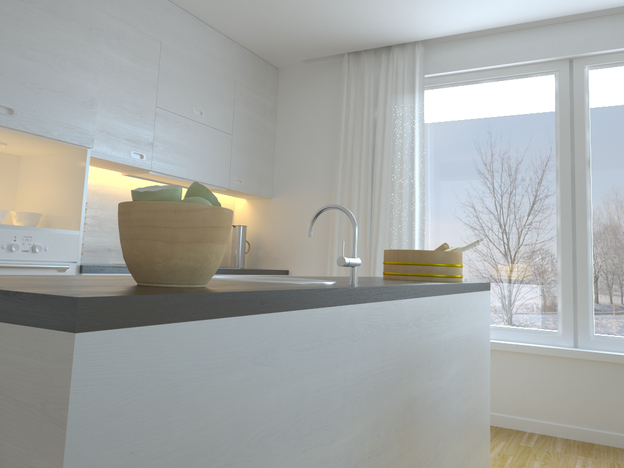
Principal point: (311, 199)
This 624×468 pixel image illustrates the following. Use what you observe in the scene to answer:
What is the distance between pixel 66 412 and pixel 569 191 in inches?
141

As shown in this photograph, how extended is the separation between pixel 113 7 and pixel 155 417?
9.85 ft

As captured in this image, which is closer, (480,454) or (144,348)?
(144,348)

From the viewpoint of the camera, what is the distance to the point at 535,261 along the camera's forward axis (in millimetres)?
3642

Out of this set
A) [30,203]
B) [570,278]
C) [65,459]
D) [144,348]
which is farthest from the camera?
[570,278]

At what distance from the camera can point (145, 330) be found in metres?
0.70

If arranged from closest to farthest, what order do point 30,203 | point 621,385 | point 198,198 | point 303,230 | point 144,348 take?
point 144,348 < point 198,198 < point 30,203 < point 621,385 < point 303,230

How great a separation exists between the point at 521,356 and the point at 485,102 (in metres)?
1.79

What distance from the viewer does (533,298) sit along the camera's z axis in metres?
3.62

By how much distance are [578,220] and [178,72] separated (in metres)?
2.82

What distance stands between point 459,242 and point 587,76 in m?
1.41

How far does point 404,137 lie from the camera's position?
4019 millimetres

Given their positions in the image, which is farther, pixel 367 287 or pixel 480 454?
pixel 480 454

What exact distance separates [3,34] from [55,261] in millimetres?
1068

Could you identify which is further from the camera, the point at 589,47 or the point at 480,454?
the point at 589,47

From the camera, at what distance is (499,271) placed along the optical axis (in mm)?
3742

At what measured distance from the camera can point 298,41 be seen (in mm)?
4143

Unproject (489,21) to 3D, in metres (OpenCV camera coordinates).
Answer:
(1.21, -1.22, 3.68)

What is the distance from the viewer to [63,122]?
264 centimetres

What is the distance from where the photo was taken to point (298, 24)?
3.85 m

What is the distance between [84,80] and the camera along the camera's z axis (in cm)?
275

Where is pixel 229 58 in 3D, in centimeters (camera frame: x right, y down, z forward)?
(-63, -109, 414)

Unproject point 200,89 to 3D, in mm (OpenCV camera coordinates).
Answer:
(-792, -788, 3839)
